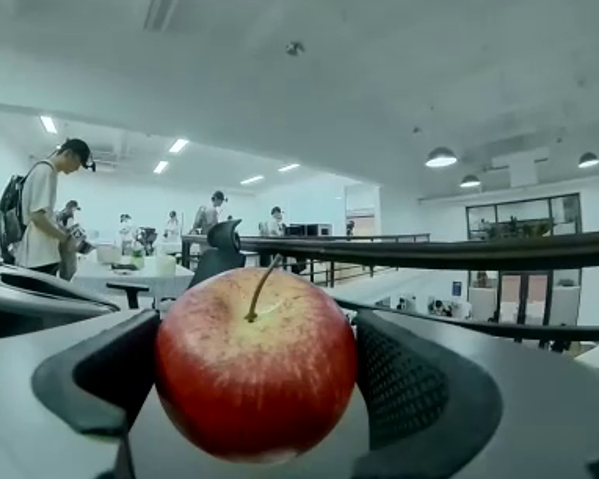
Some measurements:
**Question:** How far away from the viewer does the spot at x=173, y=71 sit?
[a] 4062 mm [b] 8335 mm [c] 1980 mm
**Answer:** c

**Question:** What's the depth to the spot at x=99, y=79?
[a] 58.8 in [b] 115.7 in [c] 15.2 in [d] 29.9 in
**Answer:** a

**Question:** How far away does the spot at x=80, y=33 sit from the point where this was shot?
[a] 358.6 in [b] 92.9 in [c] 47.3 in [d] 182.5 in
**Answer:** c

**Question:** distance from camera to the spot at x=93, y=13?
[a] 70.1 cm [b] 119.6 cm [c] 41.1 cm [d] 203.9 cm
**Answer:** b

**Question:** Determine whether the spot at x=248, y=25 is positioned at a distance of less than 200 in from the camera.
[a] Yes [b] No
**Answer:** a

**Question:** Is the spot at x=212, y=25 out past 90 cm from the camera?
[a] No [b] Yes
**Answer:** b

